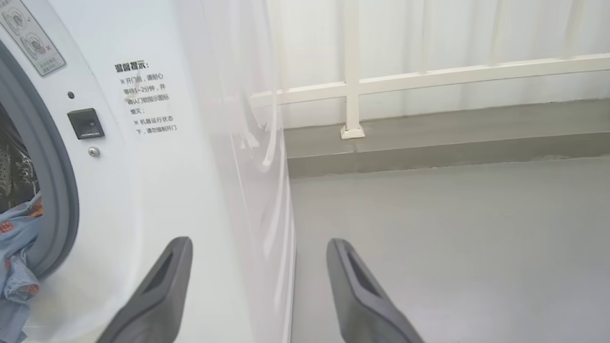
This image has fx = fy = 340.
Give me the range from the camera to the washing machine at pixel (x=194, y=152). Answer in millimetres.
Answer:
Approx. 232 millimetres.
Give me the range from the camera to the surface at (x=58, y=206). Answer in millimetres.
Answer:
Approx. 273 millimetres.
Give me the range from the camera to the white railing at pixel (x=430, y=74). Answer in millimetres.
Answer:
Approx. 1140 millimetres.
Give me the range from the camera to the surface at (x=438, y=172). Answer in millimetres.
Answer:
Approx. 1086 millimetres.
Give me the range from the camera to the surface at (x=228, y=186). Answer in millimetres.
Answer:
Approx. 264 millimetres.
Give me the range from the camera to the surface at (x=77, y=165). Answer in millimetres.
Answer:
Approx. 258 millimetres.
